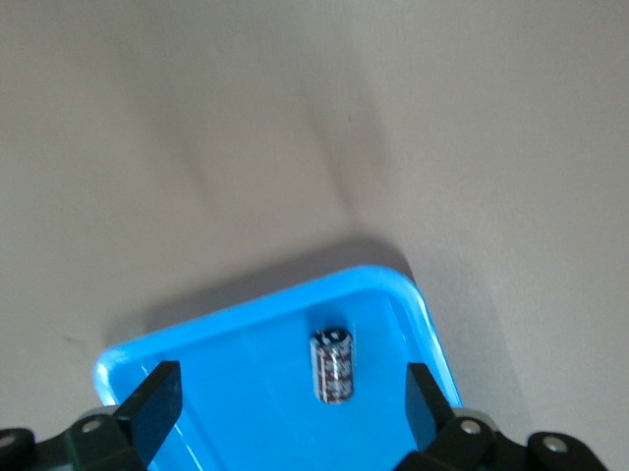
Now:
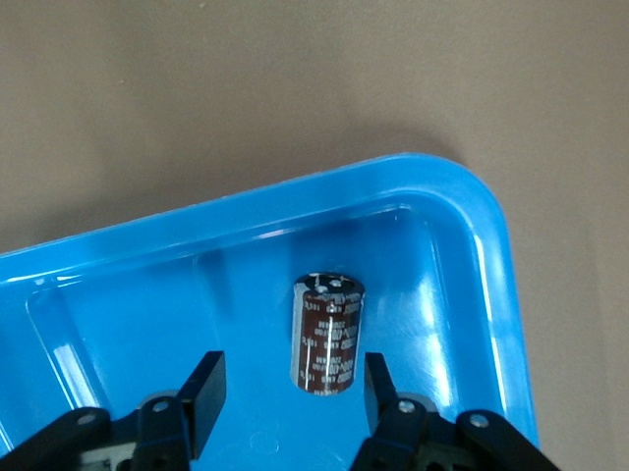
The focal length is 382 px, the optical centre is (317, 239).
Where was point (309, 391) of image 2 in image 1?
[326, 402]
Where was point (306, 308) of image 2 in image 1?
[318, 354]
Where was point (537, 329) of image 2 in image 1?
[464, 348]
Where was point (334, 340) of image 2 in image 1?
[337, 371]
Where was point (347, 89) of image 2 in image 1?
[327, 220]
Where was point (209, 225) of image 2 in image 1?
[256, 313]
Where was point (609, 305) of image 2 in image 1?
[506, 329]
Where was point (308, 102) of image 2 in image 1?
[304, 229]
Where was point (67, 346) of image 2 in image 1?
hidden
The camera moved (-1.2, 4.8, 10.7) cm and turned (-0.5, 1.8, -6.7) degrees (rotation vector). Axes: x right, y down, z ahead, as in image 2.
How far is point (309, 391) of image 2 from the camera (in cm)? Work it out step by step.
Same point in image 1: (326, 402)
Lens distortion: small
Corrected for the turn = (326, 402) rotated by (0.5, -1.8, 6.7) degrees = (295, 397)
Shift in x = 295 - 309 = -14 px
Pixels from centre = 295 - 317 = -22 px
Depth = (focal length * move right - pixels from centre * move ahead) / shift = (382 * (-1.2) - (-22) * 10.7) / (-14) = (-458.4 - (-235.4)) / (-14) = -223 / (-14) = 15.9 cm
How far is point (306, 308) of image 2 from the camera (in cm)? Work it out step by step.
Same point in image 1: (318, 354)
Lens distortion: small
Corrected for the turn = (318, 354) rotated by (0.5, -1.8, 6.7) degrees = (293, 349)
Shift in y = 349 - 308 = 41 px
Pixels from centre = 349 - 239 = 110 px
Depth = (focal length * move down - pixels from centre * move ahead) / shift = (382 * 4.8 - 110 * 10.7) / 41 = (1833.6 - 1177) / 41 = 656.6 / 41 = 16.0 cm
